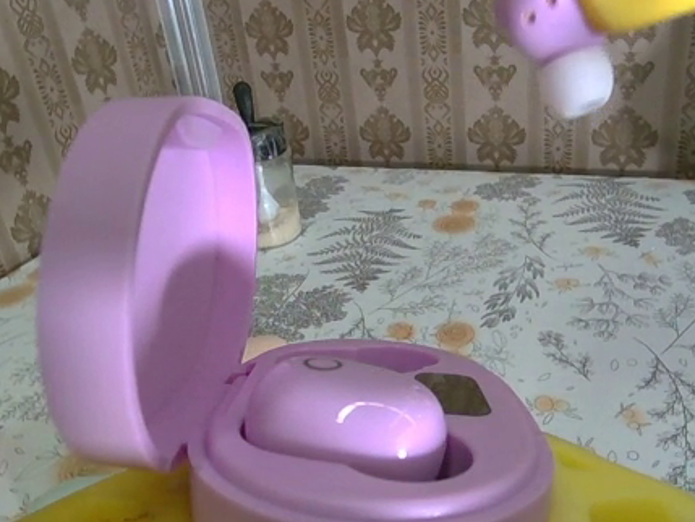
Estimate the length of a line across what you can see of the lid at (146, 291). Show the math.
True size ≈ 3.5 cm
Edges: (135, 466), (159, 99)
Size in pixels = √((159 - 135)² + (466 - 99)²) = 368 px
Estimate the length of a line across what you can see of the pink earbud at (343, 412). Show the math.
True size ≈ 2.0 cm
Edges: (254, 392), (446, 437)
Size in pixels = √((446 - 254)² + (437 - 392)²) = 197 px
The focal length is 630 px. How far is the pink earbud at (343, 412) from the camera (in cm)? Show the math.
Distance from the camera = focal length · true size / size in pixels = 630 · 2.0 / 197 = 6.4 cm
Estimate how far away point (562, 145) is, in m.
0.718
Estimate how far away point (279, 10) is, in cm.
77.3
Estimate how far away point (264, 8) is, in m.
0.780
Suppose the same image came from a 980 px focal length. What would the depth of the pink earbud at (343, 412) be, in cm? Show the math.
Distance from the camera = focal length · true size / size in pixels = 980 · 2.0 / 197 = 9.9 cm
